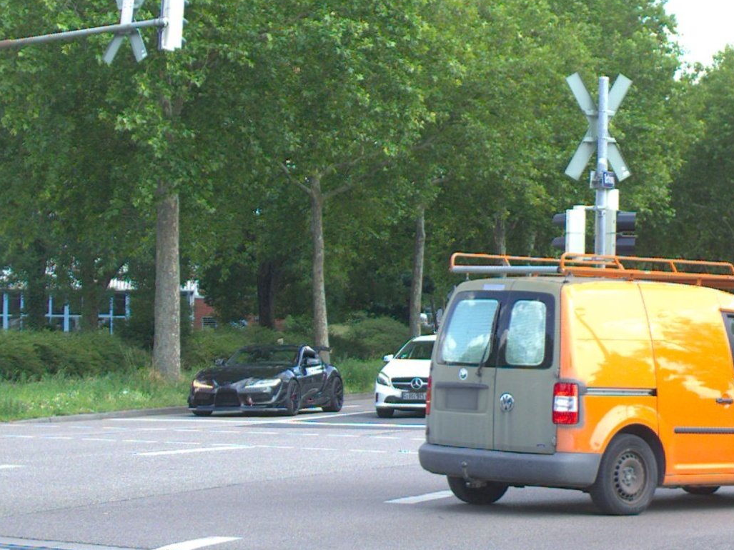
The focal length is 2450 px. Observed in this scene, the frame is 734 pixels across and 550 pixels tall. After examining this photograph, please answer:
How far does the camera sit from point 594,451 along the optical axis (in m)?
18.0

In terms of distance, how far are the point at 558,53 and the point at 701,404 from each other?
45531 millimetres

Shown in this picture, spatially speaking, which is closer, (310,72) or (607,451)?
(607,451)

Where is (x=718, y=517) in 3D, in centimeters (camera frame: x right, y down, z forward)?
(265, 182, 1845)

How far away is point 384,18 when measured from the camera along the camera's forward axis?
1901 inches

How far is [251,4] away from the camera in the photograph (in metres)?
46.4

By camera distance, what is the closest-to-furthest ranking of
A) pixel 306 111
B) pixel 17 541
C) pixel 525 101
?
pixel 17 541 < pixel 306 111 < pixel 525 101

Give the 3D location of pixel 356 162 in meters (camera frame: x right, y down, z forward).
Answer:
(-0.27, -2.96, 64.89)

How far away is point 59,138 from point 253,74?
427 centimetres

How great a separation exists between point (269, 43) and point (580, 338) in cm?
2976

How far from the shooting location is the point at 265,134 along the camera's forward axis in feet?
171

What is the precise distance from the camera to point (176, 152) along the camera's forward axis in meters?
49.8

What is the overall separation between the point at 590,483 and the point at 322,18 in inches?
1220

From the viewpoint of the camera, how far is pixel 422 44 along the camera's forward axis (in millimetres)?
48547

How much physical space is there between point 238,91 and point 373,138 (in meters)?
8.70

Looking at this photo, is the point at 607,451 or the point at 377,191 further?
the point at 377,191

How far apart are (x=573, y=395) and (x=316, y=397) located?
1006 inches

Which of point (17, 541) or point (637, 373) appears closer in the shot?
point (17, 541)

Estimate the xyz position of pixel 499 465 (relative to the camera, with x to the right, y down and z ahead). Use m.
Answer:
(0.97, 1.39, 17.90)

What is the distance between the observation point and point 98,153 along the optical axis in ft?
196

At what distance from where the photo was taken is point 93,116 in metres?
49.6

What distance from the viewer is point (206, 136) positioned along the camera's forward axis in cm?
5068

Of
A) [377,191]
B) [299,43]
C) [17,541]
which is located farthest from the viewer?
[377,191]
